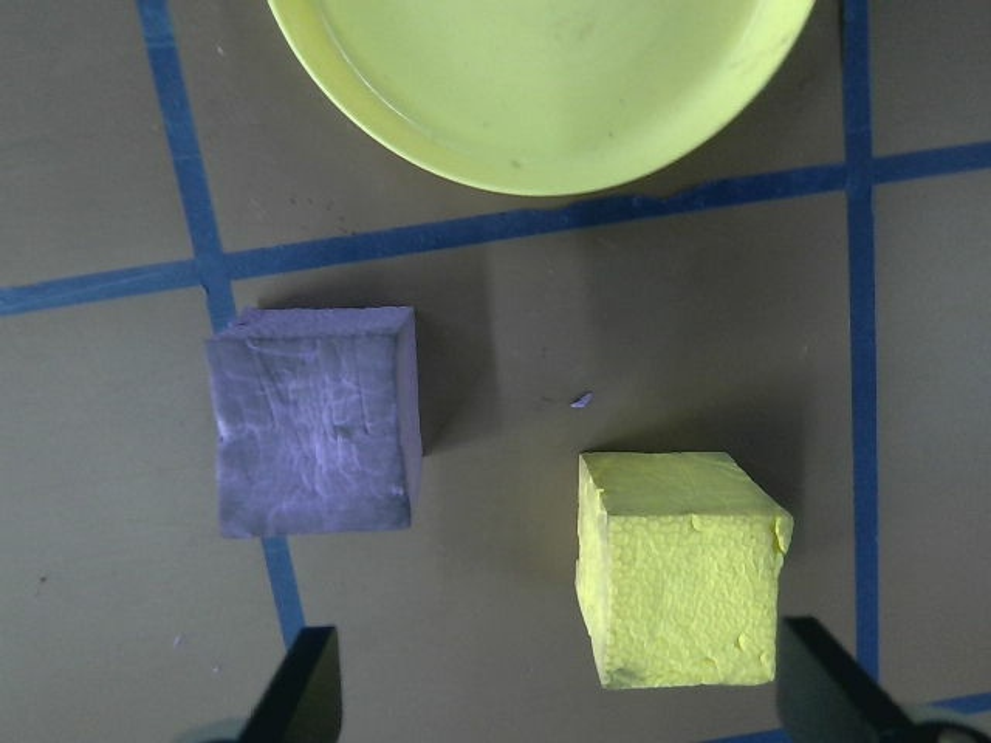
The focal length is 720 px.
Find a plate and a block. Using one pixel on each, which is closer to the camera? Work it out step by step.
Plate: at (507, 96), depth ≈ 24.7 cm
Block: at (683, 540), depth ≈ 22.3 cm
Comparison: 22.3 < 24.7
Closer to the camera: block
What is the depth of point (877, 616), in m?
0.306
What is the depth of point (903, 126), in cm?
26.0
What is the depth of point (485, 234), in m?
0.261
